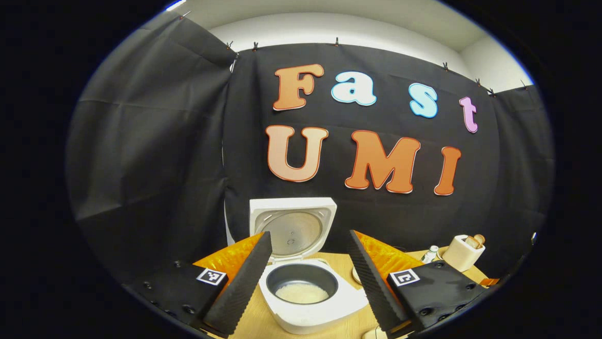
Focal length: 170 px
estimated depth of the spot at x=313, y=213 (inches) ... 16.2
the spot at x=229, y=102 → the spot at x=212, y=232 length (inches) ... 35.2
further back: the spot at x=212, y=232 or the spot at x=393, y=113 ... spot at x=212, y=232
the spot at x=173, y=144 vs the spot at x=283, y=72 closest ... spot at x=173, y=144
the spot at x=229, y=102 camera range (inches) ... 34.7
